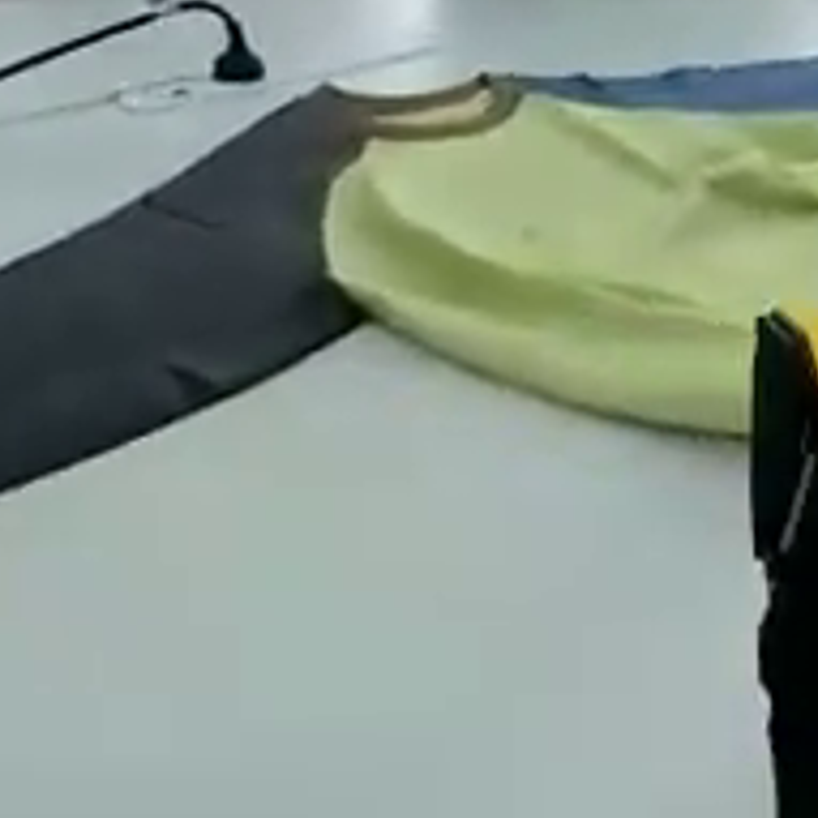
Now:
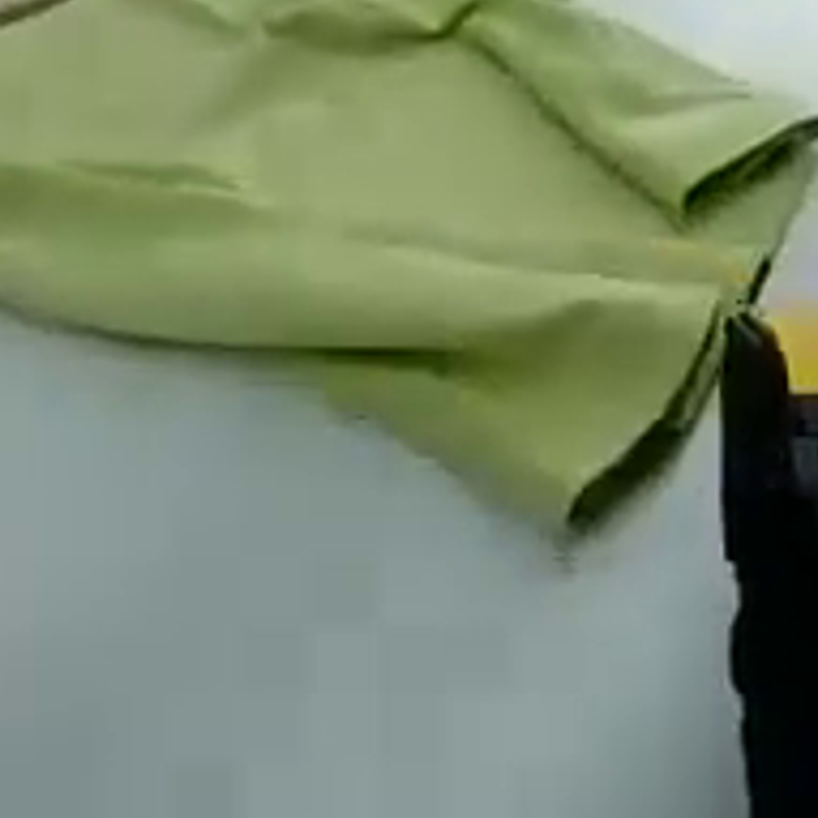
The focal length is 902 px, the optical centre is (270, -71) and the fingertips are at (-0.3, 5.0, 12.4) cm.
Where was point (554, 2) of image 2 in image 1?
out of view
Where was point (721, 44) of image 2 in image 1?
out of view
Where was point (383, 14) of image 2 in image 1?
[797, 184]
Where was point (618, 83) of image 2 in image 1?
out of view
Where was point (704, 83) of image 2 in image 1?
out of view
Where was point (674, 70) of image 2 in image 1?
out of view
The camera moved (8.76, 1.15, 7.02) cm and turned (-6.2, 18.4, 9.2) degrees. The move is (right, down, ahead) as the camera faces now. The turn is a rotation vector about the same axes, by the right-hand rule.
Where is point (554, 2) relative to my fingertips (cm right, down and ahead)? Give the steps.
Same point in image 1: out of view, so can't triangulate
Depth by eye ≈ 34.5 cm
Right of the camera ≈ 11.3 cm
Down from the camera ≈ 2.9 cm
Offset = (right, down, depth) - fingertips = (11.3, 2.9, 34.5) - (-0.3, 5.0, 12.4) = (11.6, -2.1, 22.1) cm
Between the fingers? no
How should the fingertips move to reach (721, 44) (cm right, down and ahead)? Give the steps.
Same point in image 1: out of view, so can't triangulate
Depth by eye ≈ 32.3 cm
Right of the camera ≈ 17.8 cm
Down from the camera ≈ 4.6 cm
Offset = (right, down, depth) - fingertips = (17.8, 4.6, 32.3) - (-0.3, 5.0, 12.4) = (18.1, -0.4, 19.9) cm
Between the fingers? no
